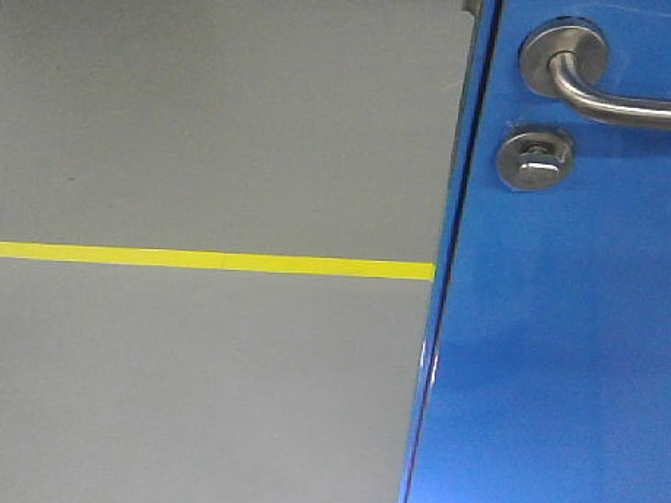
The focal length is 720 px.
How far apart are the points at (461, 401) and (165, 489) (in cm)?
79.8
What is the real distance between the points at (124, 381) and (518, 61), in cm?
126.1
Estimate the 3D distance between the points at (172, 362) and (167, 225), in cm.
42.4
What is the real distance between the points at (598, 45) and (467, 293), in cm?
24.8
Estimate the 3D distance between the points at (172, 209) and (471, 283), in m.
1.377
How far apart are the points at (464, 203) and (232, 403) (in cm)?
101.5
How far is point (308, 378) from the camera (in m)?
1.547
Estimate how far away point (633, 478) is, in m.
0.858
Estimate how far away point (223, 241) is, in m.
1.805
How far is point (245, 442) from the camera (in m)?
1.437
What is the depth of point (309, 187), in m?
1.927
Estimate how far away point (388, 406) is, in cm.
149.7
